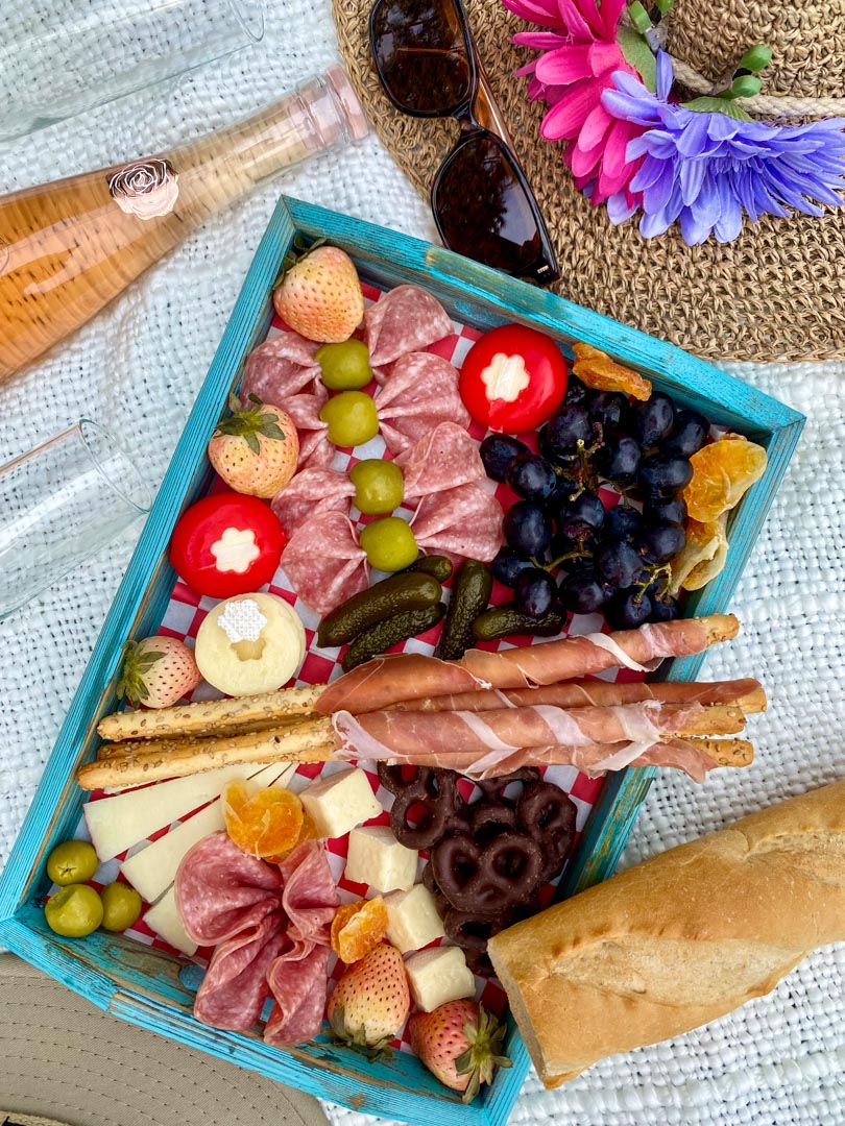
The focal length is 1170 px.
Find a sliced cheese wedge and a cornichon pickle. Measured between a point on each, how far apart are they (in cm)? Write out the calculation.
Sliced cheese wedge: pixel (154, 807), depth: about 47.5 cm
Cornichon pickle: pixel (378, 606), depth: about 45.9 cm
Gap across the image: about 12.3 cm
Depth gap = 47.5 - 45.9 = 1.6 cm
Total distance = sqrt(gap across the image^2 + depth gap^2) = sqrt(12.3^2 + 1.6^2) = 12.4 cm
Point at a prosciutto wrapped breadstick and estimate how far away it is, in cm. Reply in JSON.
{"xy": [452, 732], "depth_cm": 45.2}
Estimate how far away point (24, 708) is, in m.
0.503
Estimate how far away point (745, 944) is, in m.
0.451
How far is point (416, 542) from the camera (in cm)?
47.1
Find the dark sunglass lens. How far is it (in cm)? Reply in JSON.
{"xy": [488, 209], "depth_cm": 47.2}
